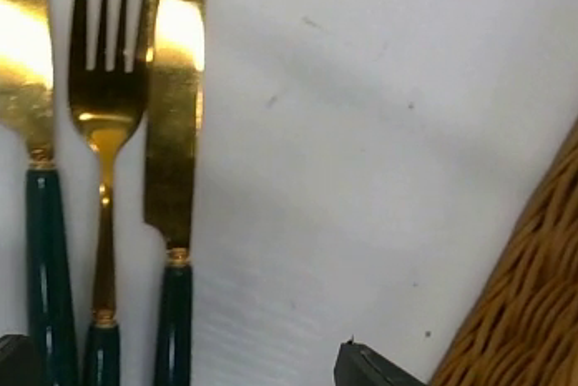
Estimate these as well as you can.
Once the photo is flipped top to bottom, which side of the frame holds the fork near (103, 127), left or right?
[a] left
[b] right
[a] left
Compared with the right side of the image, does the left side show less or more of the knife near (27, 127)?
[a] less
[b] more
[b] more
